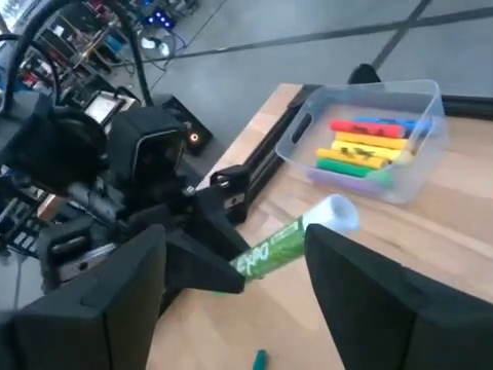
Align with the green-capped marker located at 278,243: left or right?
Right
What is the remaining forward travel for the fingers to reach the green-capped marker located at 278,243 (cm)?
Approximately 5.1 centimetres
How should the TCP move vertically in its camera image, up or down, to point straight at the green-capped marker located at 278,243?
Down
